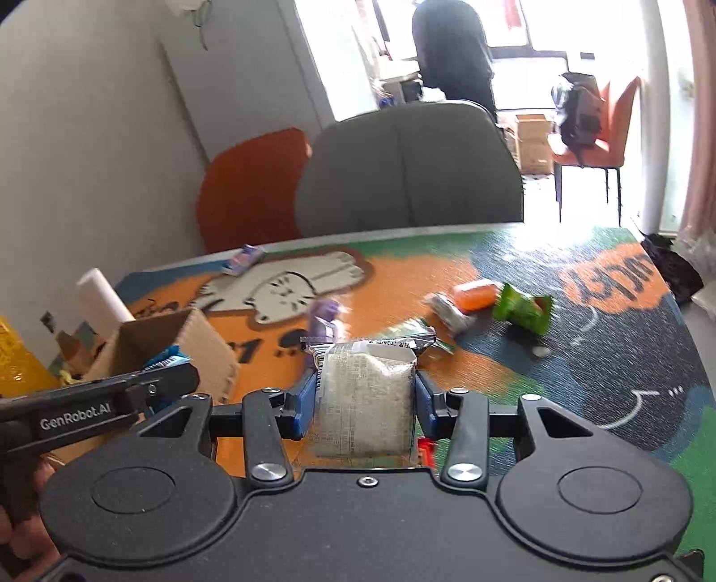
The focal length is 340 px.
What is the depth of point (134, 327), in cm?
34.0
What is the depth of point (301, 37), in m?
0.71
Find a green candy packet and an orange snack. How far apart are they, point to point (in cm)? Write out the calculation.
Green candy packet: at (518, 308), depth ≈ 30.4 cm
Orange snack: at (473, 296), depth ≈ 34.4 cm
Gap across the image ≈ 3.6 cm
Depth gap = 34.4 - 30.4 = 4.0 cm
Straight-line distance = √(gap across the image² + depth gap²) = √(3.6² + 4.0²) = 5.4 cm
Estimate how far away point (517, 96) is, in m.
2.44
